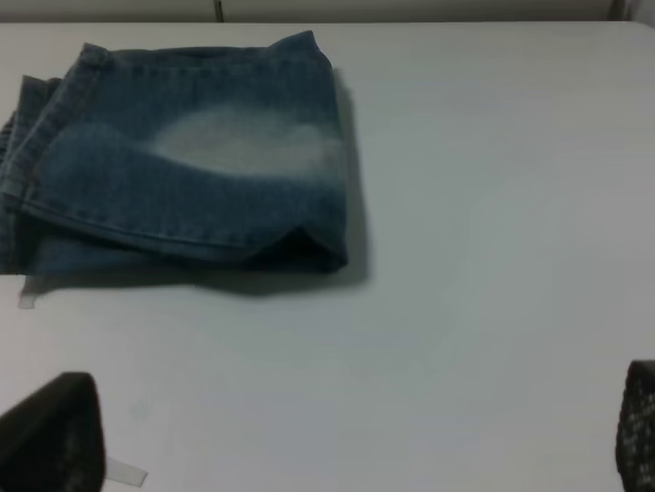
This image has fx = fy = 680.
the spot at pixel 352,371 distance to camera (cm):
42.3
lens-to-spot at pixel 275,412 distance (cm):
40.5
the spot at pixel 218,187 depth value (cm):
46.8
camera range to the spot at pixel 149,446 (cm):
39.3
